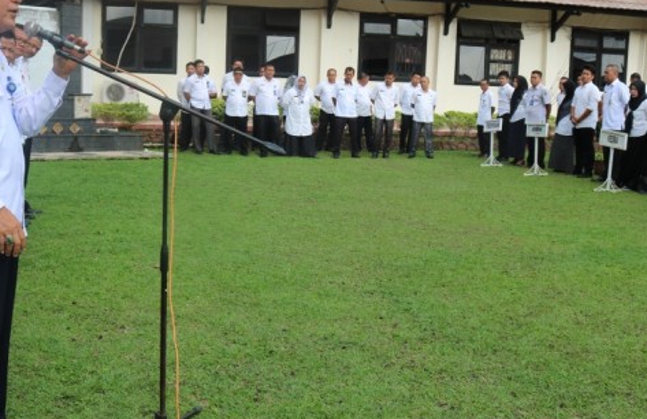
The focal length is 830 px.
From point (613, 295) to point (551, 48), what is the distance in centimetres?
1464

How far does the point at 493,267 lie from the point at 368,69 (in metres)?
12.7

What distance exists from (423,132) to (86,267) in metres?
12.3

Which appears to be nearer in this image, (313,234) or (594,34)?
(313,234)

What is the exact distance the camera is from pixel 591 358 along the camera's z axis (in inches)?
181

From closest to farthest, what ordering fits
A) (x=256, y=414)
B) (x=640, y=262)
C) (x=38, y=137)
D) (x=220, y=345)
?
(x=256, y=414) < (x=220, y=345) < (x=640, y=262) < (x=38, y=137)

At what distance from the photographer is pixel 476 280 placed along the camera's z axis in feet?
20.5

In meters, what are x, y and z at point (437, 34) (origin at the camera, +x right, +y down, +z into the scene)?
(2.60, -4.00, 18.99)

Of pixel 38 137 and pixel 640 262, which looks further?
pixel 38 137

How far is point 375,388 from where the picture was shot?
413cm

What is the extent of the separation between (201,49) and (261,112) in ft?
9.08

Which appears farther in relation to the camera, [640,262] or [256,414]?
[640,262]

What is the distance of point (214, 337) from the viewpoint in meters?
4.83

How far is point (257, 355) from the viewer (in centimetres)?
455

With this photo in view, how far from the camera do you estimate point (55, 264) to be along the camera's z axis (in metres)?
6.40

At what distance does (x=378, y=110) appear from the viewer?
1650 centimetres

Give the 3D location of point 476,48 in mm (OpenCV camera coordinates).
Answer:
(3588, -3764, 19370)

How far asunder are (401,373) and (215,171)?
8521mm

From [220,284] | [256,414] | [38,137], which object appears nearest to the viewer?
[256,414]

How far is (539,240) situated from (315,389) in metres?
4.37

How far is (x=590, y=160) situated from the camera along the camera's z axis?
1375 centimetres

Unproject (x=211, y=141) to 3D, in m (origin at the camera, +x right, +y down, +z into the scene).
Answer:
(-2.09, -1.26, 15.62)

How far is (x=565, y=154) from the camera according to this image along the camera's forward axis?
14.3 m
